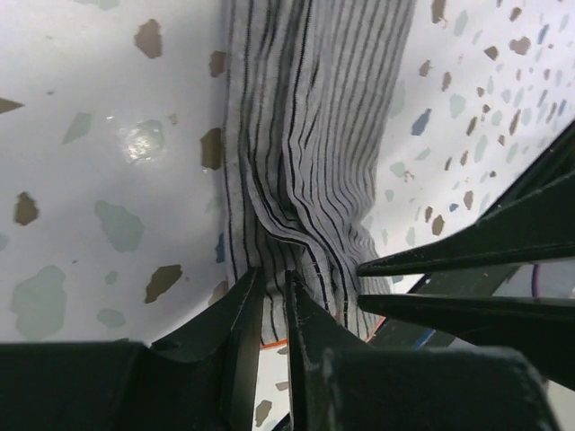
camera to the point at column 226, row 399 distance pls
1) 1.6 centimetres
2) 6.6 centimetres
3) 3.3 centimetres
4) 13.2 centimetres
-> 2
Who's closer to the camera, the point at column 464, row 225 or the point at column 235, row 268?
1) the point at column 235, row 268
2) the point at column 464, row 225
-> 1
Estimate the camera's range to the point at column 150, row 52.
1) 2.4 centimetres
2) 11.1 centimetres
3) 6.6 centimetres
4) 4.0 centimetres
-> 2
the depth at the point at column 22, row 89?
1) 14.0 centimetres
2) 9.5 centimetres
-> 2
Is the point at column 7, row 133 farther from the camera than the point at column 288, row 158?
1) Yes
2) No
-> 2
